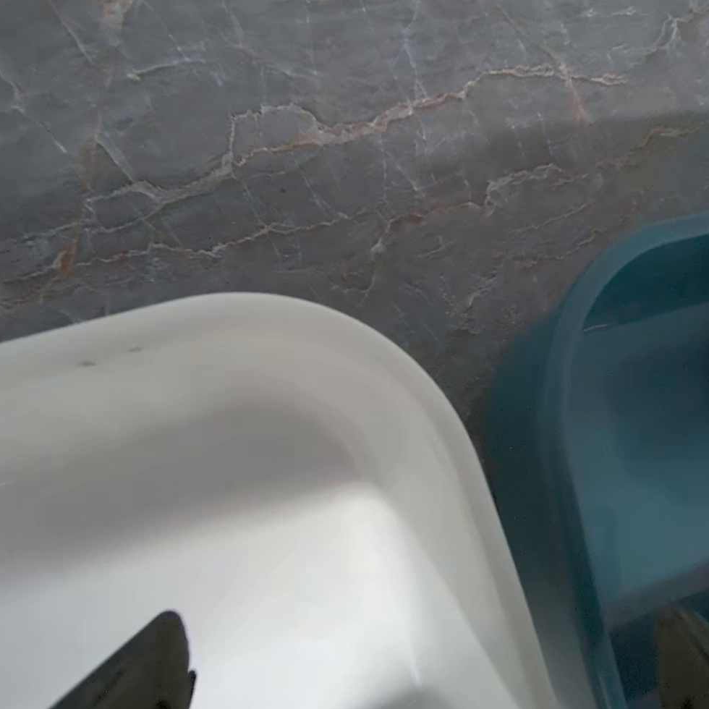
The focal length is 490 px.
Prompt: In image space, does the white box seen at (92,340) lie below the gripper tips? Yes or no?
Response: No.

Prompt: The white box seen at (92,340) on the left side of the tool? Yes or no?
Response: yes

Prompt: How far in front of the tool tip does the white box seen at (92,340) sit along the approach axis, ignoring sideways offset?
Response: About 1.7 centimetres.

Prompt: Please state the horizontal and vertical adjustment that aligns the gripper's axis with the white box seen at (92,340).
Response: Left 5.7 centimetres and up 5.3 centimetres.

